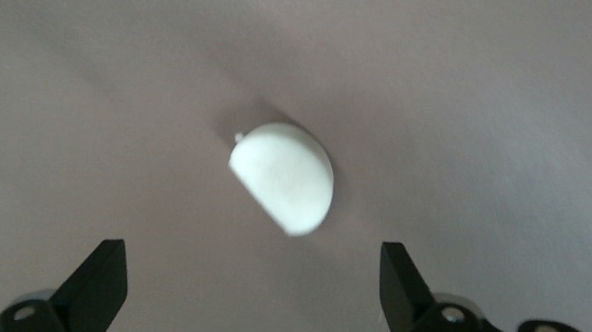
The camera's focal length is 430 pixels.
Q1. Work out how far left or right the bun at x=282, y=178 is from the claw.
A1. right: 0.5 inches

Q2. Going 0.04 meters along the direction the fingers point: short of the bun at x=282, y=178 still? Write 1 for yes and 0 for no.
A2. 1

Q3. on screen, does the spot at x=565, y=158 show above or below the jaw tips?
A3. above

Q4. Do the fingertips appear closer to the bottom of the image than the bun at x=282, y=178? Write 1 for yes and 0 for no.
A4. 1

